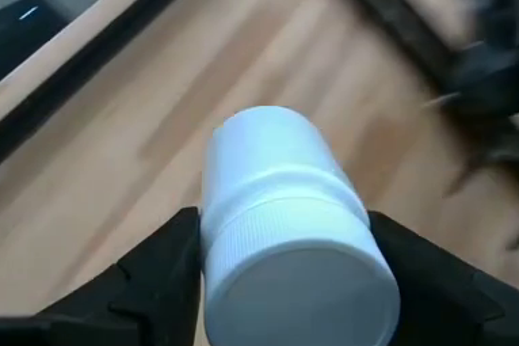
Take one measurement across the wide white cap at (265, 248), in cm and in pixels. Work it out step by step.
True size ≈ 3.2 cm
Edge pixels: (204, 251), (376, 245)
Size in pixels = sqrt((376 - 204)^2 + (251 - 245)^2) = 172 px
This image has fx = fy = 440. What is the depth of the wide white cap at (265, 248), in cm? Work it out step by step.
Depth = focal length * true size / size in pixels = 440 * 3.2 / 172 = 8.2 cm
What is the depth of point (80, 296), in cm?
6.4
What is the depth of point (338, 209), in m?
0.083
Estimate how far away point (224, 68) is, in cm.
43.5
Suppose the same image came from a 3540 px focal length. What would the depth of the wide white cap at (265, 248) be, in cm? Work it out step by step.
Depth = focal length * true size / size in pixels = 3540 * 3.2 / 172 = 65.9 cm
